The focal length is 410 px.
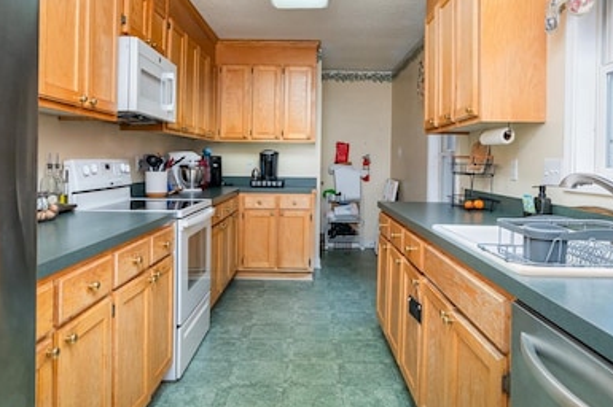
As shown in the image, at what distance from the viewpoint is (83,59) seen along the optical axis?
1742 millimetres

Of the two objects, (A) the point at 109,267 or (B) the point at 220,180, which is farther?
(B) the point at 220,180

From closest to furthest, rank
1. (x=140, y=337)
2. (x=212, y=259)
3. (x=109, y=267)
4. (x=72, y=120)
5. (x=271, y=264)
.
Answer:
(x=109, y=267), (x=140, y=337), (x=72, y=120), (x=212, y=259), (x=271, y=264)

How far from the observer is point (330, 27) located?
12.0ft

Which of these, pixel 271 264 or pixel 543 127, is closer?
pixel 543 127

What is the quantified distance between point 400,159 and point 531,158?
316 cm

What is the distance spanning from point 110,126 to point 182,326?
1.36 meters

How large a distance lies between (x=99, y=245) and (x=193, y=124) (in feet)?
7.44

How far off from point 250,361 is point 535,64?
7.14ft

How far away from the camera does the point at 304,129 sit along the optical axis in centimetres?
429

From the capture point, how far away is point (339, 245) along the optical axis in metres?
5.70

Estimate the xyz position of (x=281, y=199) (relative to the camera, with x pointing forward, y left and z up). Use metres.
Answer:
(4.17, 0.25, 0.06)

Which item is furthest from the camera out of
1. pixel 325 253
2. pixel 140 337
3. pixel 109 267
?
pixel 325 253

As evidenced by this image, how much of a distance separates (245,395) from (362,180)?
3925mm

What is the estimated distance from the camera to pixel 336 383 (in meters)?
2.22

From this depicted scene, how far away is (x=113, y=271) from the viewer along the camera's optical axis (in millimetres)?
1555

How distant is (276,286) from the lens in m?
3.94

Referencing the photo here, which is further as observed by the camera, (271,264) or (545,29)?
(271,264)

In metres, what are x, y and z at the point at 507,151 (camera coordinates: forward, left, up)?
(2.28, -1.13, 0.30)

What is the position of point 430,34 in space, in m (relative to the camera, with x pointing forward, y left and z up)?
(2.67, -0.83, 1.14)

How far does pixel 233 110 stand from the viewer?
4.28 m

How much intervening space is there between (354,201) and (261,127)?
1855mm

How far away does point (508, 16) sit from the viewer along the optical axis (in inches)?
73.4
